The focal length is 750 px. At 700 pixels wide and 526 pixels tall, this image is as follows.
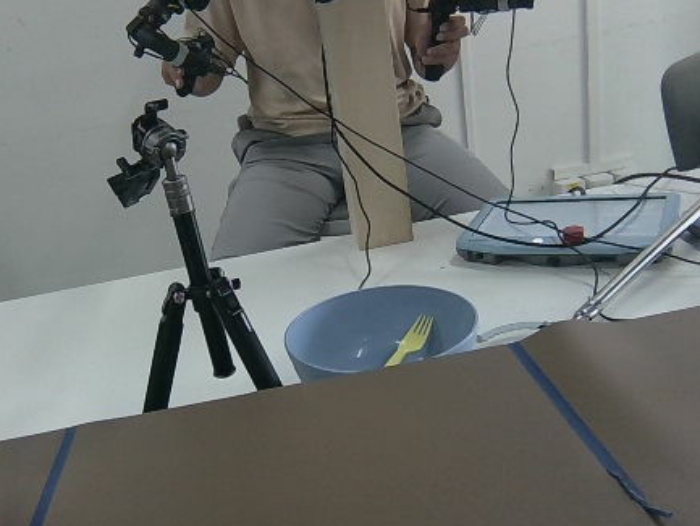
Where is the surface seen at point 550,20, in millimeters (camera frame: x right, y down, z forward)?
(639, -776, 2508)

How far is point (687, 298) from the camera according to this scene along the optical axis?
93.3 centimetres

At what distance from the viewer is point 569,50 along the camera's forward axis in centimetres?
255.2

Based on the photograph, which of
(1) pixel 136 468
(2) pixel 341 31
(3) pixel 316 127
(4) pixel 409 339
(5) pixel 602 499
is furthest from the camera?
(3) pixel 316 127

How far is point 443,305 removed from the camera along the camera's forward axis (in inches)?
31.94

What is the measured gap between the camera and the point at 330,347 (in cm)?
80.7

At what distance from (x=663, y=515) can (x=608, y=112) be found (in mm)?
2398

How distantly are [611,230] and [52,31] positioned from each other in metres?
1.803

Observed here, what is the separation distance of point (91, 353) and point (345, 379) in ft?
1.692

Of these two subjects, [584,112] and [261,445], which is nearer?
[261,445]

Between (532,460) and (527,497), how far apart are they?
0.039 meters

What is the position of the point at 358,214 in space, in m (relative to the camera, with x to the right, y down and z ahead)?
(0.012, -0.078, 1.232)

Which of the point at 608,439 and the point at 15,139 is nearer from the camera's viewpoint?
the point at 608,439

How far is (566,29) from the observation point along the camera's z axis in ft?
8.294

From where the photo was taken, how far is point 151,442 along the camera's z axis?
601 mm

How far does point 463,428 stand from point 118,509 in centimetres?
26.0

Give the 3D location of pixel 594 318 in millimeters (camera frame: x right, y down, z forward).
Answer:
(282, 65, 893)

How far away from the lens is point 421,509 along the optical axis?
48.5cm

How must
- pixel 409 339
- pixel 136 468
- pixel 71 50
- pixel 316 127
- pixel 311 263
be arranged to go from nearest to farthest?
pixel 136 468, pixel 409 339, pixel 311 263, pixel 316 127, pixel 71 50

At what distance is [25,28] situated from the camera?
2196 millimetres

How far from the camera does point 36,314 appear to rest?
47.13 inches

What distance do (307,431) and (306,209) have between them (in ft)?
3.143
